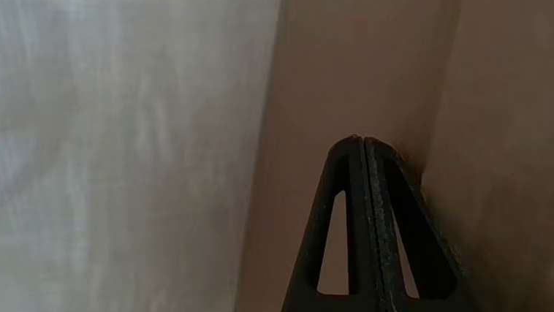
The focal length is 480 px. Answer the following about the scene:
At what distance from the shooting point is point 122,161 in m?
0.20

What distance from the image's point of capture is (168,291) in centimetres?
24.1

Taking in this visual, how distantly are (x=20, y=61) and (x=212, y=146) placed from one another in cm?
7.9

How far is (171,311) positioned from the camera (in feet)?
0.81

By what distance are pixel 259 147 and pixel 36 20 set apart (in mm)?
103

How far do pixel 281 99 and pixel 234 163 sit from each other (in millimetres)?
39

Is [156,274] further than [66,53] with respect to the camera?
Yes

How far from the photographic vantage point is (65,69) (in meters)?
0.17

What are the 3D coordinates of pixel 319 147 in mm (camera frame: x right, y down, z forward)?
(16, -3, 177)

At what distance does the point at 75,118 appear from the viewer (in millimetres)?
181

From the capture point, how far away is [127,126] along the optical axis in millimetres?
191

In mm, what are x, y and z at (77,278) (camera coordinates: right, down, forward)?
(-87, 54, 214)

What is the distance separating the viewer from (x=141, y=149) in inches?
7.81

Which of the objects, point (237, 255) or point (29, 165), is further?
point (237, 255)

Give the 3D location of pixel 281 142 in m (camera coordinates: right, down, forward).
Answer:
(0.002, -0.006, 0.207)

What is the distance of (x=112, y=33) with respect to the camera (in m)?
0.17

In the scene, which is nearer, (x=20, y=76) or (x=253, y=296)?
(x=20, y=76)

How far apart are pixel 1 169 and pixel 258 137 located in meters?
0.10

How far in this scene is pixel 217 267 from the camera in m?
0.25

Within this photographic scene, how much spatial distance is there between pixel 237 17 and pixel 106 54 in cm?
5.1

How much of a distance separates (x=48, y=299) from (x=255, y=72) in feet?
0.44
